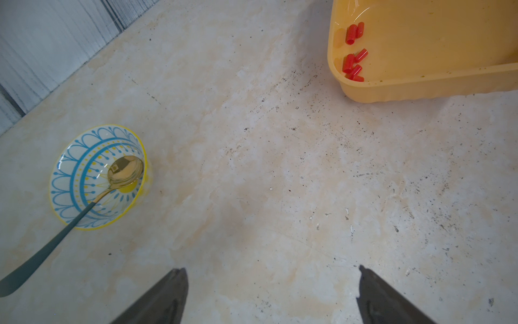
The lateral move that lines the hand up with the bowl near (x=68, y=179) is 24.6 cm left.
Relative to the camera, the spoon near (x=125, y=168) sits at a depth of 24.3 cm.
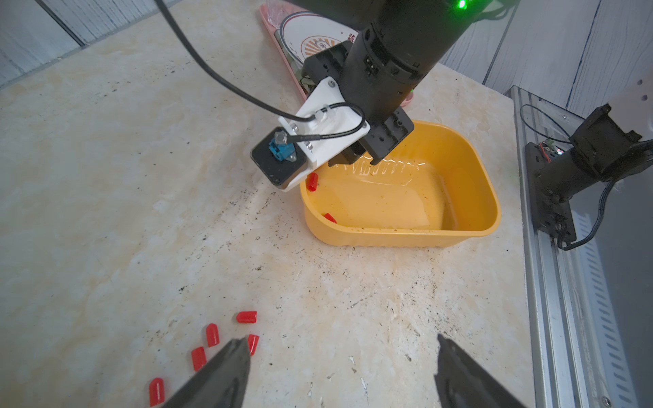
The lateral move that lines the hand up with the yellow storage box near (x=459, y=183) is 18.0 cm right.
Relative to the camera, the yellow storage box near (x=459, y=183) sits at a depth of 32.8 cm.
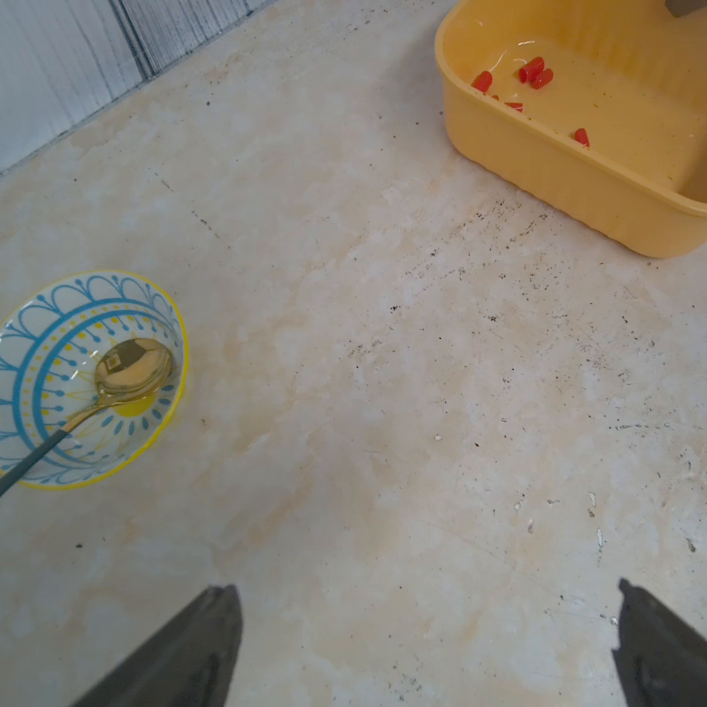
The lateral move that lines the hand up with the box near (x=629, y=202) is 14.7 cm right.
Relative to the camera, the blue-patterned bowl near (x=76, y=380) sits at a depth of 25.9 cm.
